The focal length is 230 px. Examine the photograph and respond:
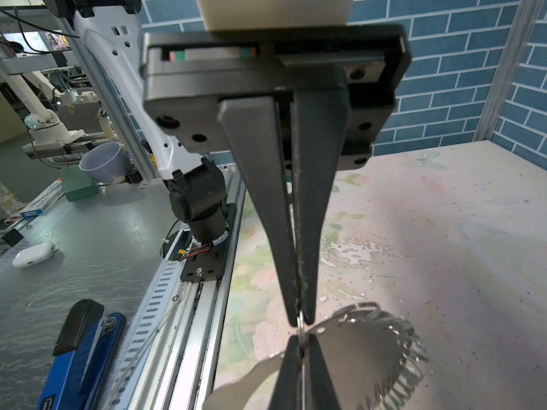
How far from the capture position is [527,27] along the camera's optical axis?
491mm

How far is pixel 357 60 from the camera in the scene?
0.255ft

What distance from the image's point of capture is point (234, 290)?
1.234 feet

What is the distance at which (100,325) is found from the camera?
338 mm

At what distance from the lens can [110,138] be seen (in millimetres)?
1044

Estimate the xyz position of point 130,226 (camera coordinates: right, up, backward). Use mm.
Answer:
(-325, -47, -570)

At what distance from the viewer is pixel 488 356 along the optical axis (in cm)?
23.5

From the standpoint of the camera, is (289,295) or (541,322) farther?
(541,322)

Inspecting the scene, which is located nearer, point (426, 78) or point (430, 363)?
point (430, 363)

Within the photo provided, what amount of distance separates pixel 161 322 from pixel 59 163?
41.63 inches

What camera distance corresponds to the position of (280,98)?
78mm

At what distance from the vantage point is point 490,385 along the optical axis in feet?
0.71

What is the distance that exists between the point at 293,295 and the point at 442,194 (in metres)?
0.52

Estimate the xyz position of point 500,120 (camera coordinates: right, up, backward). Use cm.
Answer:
(64.5, 22.5, -59.2)

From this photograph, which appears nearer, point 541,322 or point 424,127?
point 541,322

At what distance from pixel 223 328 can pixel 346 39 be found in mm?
356
